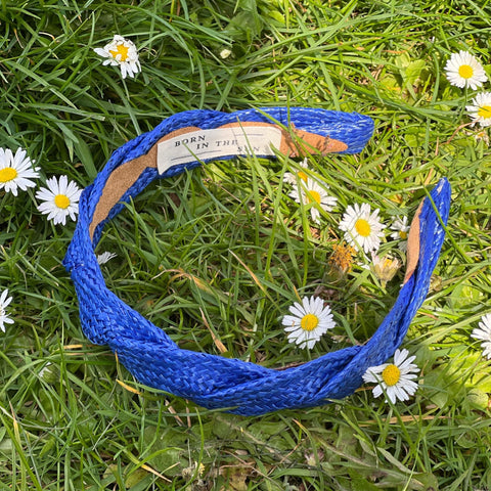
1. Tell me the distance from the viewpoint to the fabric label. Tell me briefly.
43.7 cm from the camera.
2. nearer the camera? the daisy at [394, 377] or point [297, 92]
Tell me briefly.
That's the daisy at [394, 377].
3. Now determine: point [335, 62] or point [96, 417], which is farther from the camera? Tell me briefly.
point [335, 62]
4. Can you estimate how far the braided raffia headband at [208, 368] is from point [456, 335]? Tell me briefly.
Roughly 10.9 cm in a straight line.
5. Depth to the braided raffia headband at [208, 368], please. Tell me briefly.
The braided raffia headband at [208, 368] sits about 37.7 cm away.
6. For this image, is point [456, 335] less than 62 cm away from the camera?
Yes.
